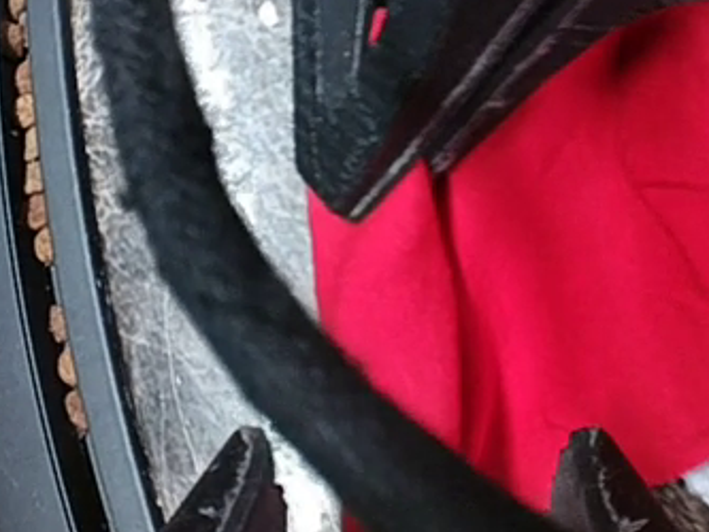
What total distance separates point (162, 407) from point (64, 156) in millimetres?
52

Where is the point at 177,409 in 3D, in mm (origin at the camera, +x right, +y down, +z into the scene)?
(-32, 26, 127)

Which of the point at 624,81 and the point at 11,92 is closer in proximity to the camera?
the point at 624,81

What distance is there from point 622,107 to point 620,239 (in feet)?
0.073

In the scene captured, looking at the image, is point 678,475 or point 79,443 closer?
point 678,475

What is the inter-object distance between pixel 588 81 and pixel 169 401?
0.300 ft

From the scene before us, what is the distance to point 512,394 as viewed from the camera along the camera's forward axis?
11.3 cm

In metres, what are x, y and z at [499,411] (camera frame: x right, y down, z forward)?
(0.023, 0.023, 0.113)

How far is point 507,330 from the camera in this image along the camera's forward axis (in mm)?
113

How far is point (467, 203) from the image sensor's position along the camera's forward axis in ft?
0.373

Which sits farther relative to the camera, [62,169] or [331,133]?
[62,169]

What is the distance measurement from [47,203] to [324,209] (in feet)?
0.191

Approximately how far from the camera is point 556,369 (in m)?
0.112

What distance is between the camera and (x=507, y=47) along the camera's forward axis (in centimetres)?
8.8

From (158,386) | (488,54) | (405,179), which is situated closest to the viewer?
(488,54)

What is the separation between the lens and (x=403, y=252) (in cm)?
11.2

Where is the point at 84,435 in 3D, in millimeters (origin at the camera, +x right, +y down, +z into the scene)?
(-52, 33, 133)

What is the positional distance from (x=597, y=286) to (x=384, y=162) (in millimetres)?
41

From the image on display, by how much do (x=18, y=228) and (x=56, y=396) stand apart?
0.034 m

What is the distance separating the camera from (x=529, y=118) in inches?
4.48

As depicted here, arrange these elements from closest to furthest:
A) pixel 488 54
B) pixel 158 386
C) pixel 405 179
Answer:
pixel 488 54, pixel 405 179, pixel 158 386

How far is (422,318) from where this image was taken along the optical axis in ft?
0.368

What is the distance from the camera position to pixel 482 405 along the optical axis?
0.370 feet
